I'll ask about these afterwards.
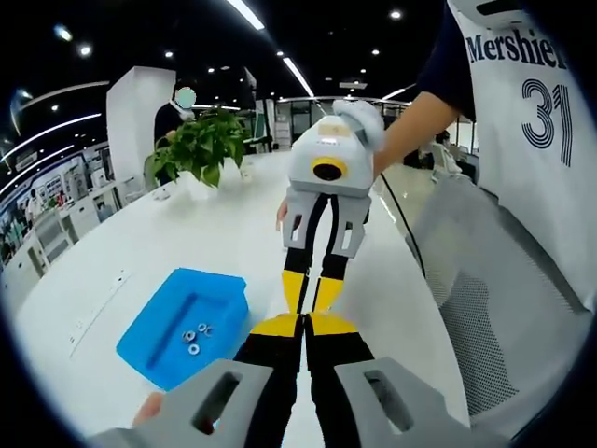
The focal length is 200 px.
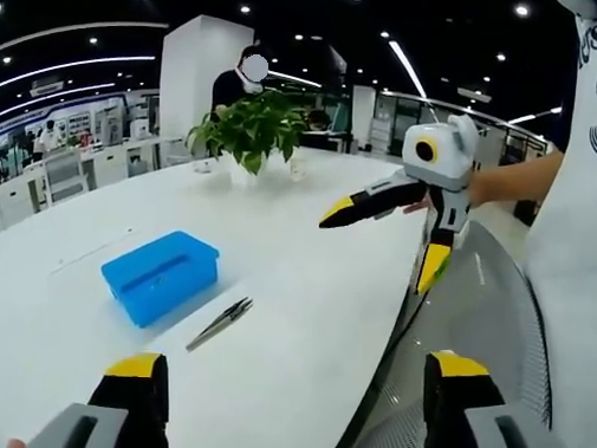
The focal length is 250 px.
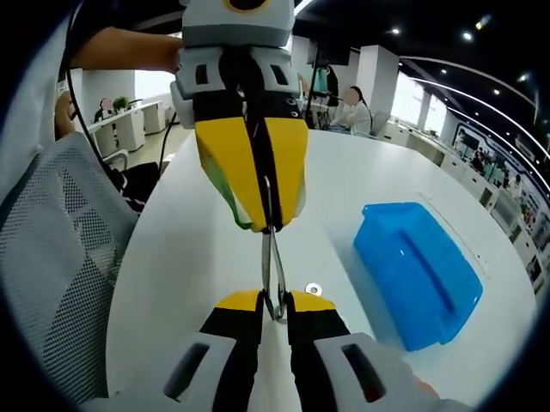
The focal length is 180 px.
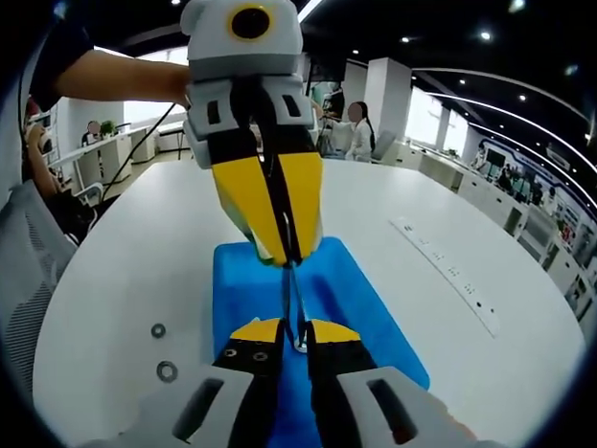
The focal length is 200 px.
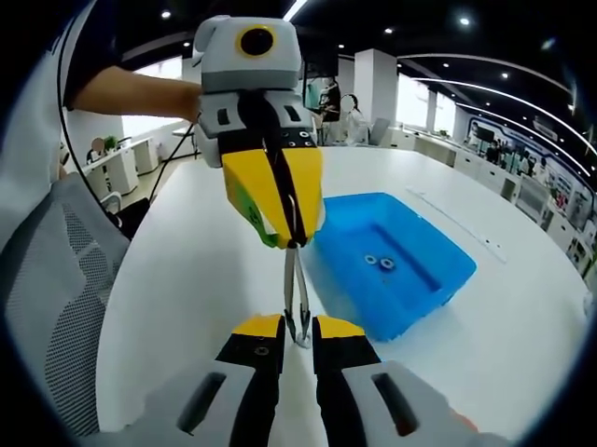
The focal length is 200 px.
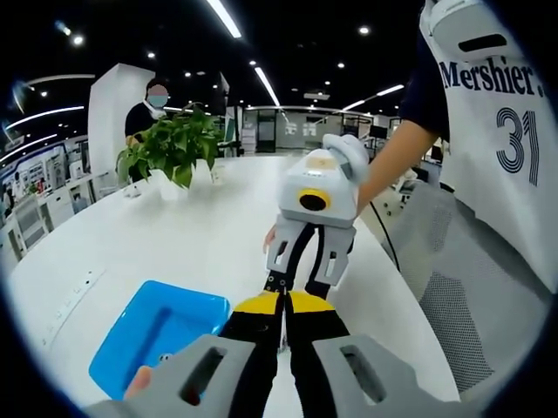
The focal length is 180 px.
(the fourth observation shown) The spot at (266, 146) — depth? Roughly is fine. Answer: 0.10 m.
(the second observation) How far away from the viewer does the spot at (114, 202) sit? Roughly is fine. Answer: 0.68 m.
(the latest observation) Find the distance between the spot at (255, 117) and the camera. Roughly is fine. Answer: 5.06 m.
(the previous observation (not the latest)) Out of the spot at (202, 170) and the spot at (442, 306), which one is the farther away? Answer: The spot at (202, 170).
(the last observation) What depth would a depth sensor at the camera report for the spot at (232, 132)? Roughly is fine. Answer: 1.66 m.
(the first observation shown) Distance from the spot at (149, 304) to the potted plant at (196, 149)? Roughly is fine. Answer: 0.49 m.
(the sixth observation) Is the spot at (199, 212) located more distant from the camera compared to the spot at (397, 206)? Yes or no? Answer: No.
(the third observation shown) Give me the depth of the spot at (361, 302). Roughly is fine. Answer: 0.15 m.
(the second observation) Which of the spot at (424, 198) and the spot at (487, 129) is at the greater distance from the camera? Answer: The spot at (487, 129).
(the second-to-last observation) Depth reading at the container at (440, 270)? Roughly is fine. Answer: 0.18 m.
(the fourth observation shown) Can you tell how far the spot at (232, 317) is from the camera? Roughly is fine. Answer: 0.16 m.
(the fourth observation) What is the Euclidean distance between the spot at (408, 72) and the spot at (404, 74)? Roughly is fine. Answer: 0.12 m.
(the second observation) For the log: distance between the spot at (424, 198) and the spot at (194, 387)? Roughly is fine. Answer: 0.33 m.
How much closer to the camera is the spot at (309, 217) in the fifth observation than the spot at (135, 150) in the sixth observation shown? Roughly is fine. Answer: 0.34 m.
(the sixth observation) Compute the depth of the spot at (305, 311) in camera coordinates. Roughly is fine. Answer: 0.09 m.
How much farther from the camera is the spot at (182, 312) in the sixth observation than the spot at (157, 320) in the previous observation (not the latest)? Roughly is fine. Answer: 0.05 m.
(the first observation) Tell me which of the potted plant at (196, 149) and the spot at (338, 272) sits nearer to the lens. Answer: The spot at (338, 272).
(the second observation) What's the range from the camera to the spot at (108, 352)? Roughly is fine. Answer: 0.21 m.
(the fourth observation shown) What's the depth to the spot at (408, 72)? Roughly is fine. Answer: 2.88 m.
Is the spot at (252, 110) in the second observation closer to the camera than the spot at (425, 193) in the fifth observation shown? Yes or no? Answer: No.
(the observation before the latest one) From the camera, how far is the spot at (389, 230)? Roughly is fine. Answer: 0.26 m.
